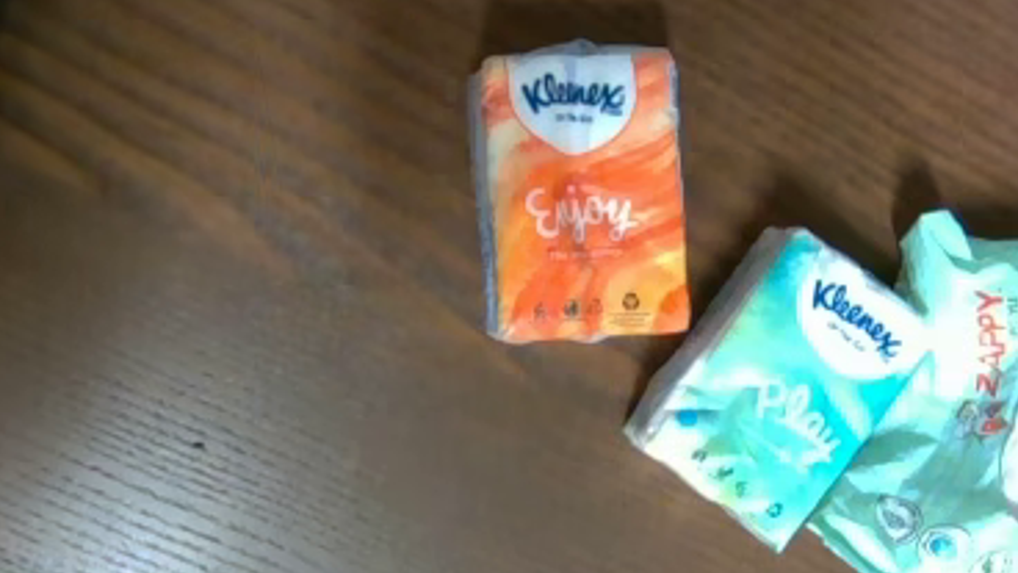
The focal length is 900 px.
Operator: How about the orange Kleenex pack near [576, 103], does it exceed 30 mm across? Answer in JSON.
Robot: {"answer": true}
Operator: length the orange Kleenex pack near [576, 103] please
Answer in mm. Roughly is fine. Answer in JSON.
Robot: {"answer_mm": 75}
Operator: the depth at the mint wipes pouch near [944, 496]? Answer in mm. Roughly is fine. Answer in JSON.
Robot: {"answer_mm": 248}
